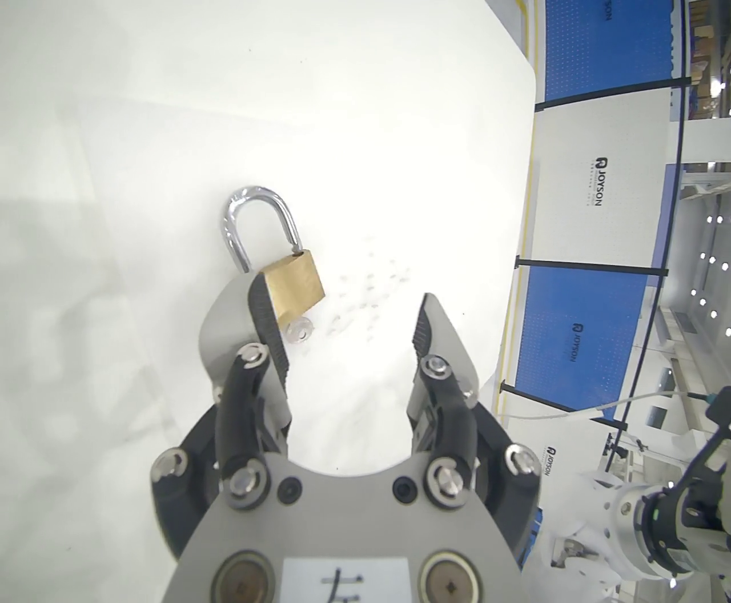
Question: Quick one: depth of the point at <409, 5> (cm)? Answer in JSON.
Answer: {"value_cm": 20.0}

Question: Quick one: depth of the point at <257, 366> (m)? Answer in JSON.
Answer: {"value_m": 0.076}

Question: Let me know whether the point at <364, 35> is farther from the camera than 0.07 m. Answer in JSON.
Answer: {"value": true}

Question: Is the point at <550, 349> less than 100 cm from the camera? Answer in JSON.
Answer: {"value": false}

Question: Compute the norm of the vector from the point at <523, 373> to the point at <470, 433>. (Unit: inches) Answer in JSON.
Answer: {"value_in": 134.3}

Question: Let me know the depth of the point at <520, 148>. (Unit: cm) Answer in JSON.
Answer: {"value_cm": 44.1}

